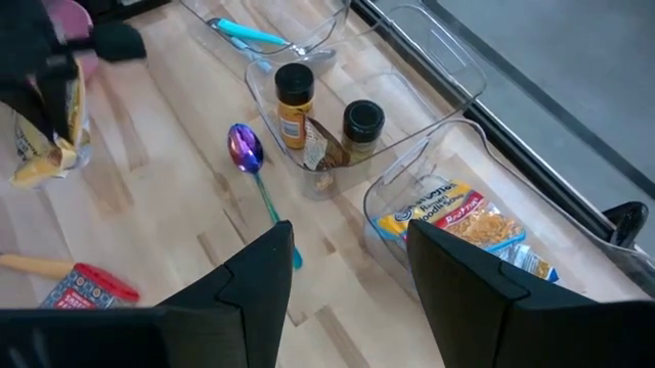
the purple spoon forward offset from fingertips along the gripper's pointing direction = 32 centimetres.
axial distance tip to the packet at pixel (455, 209) = 23 centimetres.
the packet at pixel (455, 209) horizontal side vs hand = Right.
